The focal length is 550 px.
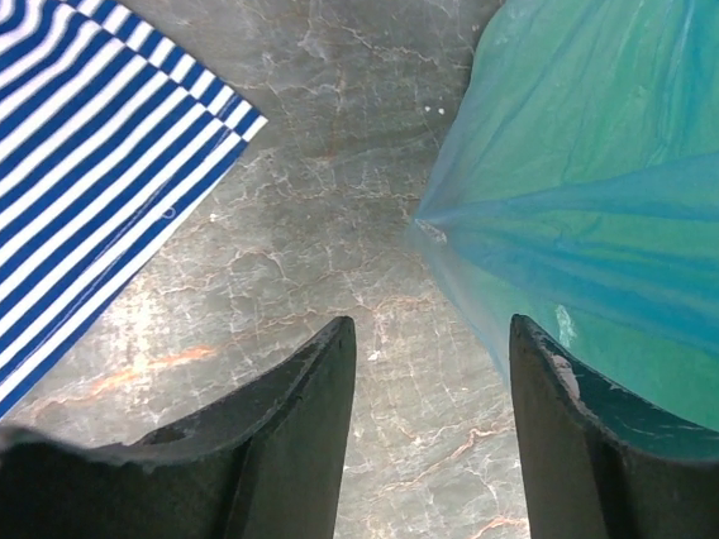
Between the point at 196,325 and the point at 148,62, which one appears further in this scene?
the point at 196,325

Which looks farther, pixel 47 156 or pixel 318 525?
pixel 47 156

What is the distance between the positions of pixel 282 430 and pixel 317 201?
19.8 cm

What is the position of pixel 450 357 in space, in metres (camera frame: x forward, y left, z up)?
(0.303, -0.051, -0.049)

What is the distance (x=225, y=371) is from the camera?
0.916 feet

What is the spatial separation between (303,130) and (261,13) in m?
0.053

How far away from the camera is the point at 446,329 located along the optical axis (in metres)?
0.299

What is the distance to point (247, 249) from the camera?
0.883 feet

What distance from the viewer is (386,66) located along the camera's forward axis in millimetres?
264

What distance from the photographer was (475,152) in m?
0.274

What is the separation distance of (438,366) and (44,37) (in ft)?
0.760

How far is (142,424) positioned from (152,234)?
0.092m

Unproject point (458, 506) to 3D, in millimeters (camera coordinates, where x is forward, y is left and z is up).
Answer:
(324, -60, -143)

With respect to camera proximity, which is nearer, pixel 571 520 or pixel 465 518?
pixel 571 520

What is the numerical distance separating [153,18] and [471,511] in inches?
12.16

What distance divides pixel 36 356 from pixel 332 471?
19.1 cm

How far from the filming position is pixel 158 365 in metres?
0.272

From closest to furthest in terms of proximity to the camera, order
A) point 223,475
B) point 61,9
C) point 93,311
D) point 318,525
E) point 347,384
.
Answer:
point 223,475, point 318,525, point 347,384, point 61,9, point 93,311

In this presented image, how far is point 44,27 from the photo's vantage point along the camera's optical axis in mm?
228

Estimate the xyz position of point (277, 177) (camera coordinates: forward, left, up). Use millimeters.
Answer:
(265, 37, 43)

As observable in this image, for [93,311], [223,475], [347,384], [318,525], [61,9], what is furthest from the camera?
[93,311]

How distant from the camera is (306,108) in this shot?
0.857ft

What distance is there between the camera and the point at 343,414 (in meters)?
0.129
